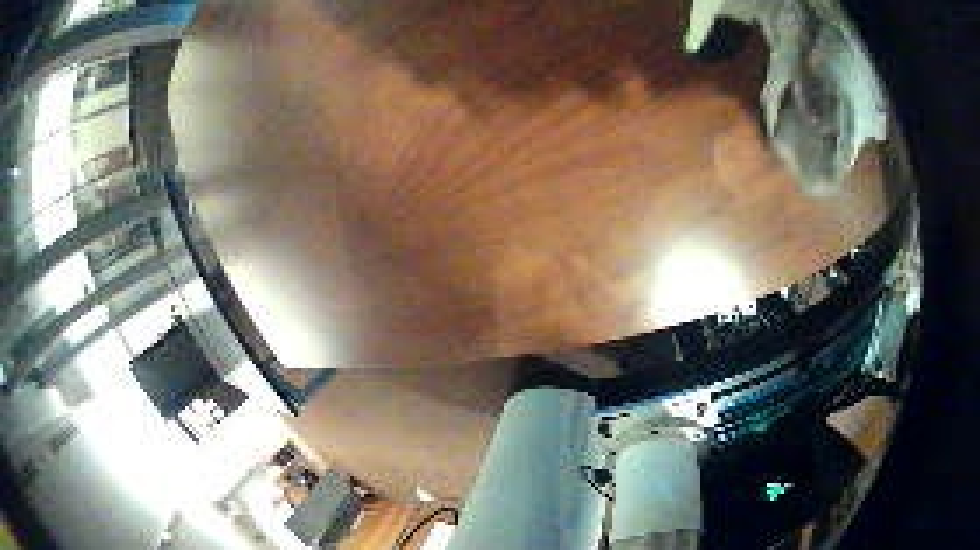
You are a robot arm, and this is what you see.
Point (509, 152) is 0 centimeters above the table.
